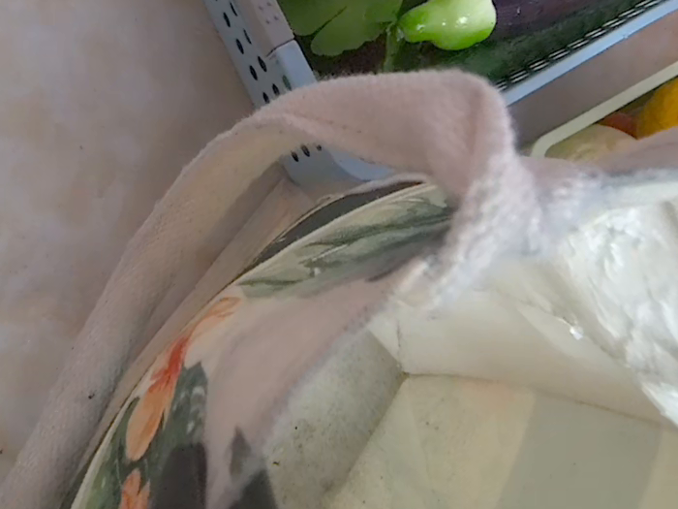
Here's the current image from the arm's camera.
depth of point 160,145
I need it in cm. Point 160,145 sits about 32.0 cm away.
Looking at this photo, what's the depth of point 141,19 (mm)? Its depth is about 317 mm.
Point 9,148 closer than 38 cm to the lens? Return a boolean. True
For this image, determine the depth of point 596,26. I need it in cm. Approximately 34.6 cm.
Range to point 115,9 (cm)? 31.1 cm or so.
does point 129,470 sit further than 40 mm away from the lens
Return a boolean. True
